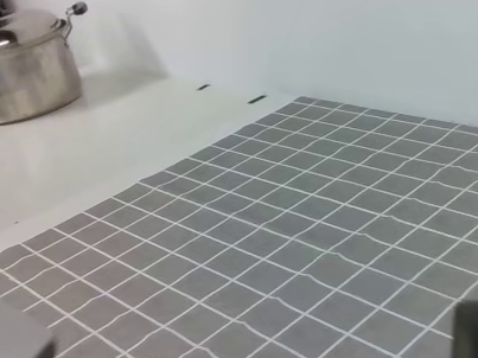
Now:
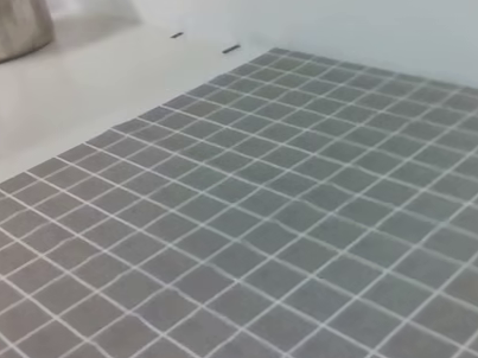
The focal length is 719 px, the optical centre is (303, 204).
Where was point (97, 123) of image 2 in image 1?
[125, 177]
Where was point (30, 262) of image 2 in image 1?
[57, 322]
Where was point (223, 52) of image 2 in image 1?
[249, 103]
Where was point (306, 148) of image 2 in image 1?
[335, 198]
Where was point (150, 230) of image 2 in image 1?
[178, 286]
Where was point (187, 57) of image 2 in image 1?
[214, 108]
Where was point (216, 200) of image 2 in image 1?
[246, 254]
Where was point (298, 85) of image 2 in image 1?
[326, 134]
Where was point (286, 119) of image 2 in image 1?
[315, 168]
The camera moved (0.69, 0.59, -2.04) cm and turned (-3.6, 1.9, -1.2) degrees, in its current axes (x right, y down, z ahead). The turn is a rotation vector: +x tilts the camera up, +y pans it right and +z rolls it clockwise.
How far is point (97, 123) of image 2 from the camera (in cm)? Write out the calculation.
Same point in image 1: (125, 177)
Lens distortion: small
Corrected for the turn = (125, 177) rotated by (3.6, -1.9, 1.2) degrees = (100, 127)
Disparity in y = 127 - 123 = 4 px, too small to triangulate
Depth ~ 91.5 cm
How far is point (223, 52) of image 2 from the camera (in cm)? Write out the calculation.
Same point in image 1: (249, 103)
Lens distortion: small
Corrected for the turn = (249, 103) rotated by (3.6, -1.9, 1.2) degrees = (227, 55)
Disparity in x = 227 - 223 = 4 px, too small to triangulate
Depth ~ 109.5 cm
